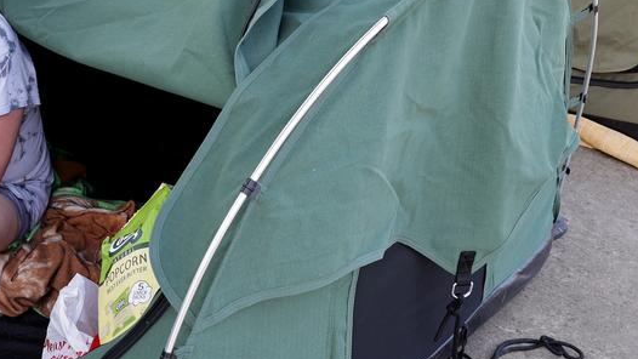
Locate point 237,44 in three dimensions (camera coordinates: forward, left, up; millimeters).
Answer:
(1994, 181, 293)

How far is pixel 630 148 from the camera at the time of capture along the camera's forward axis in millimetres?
4349

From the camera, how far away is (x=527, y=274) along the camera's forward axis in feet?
10.4

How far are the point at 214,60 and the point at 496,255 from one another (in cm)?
101

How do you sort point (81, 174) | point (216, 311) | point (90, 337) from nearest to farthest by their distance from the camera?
point (216, 311) → point (90, 337) → point (81, 174)

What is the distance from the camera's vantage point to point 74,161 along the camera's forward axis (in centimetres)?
328

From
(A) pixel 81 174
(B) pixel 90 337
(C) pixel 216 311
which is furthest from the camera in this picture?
(A) pixel 81 174

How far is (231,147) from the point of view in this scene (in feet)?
6.05

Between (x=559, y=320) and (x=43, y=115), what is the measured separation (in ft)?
6.70

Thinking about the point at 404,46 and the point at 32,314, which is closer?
the point at 404,46

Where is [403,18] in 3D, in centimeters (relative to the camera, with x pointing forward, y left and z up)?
(200, -17, 34)

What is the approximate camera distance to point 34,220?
272cm

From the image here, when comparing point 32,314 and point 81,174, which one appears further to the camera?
point 81,174

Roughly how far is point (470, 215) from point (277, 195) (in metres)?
0.70

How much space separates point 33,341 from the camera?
7.95 ft

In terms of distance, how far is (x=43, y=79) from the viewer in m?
3.41

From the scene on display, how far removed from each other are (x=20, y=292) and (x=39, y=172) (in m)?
0.46

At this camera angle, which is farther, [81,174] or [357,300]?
[81,174]

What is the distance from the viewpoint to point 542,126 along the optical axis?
2.55 metres

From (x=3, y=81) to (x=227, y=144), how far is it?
920mm

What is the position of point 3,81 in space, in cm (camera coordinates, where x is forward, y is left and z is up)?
(243, 87, 27)

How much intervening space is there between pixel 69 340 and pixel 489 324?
4.98 ft

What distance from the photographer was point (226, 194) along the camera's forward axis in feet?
6.00
